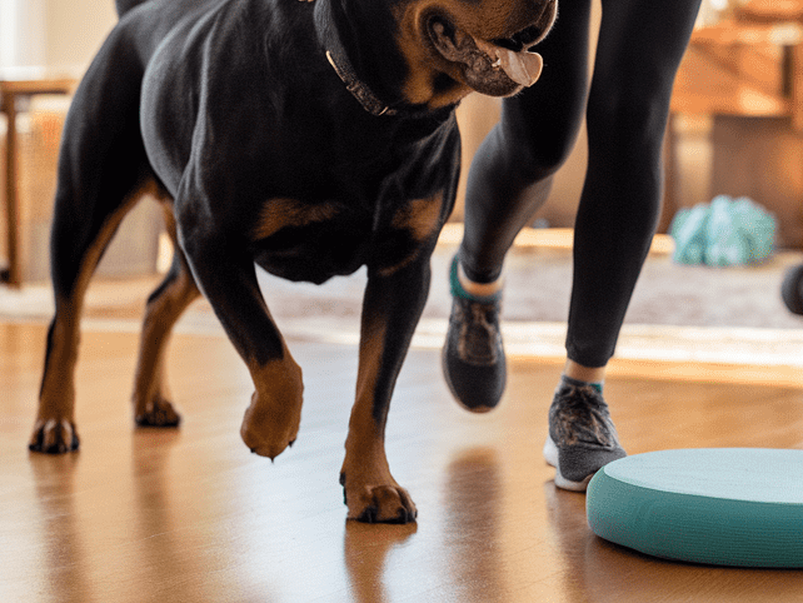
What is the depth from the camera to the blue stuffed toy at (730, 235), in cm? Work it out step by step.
Edge pixels: (670, 230), (777, 230)
True size across the line of sight: about 37.1 cm
Apparent size = 777 - 670 = 107 px
Focal length: about 1500 px
Distance from the camera = focal length * true size / apparent size = 1500 * 37.1 / 107 = 520.1 cm
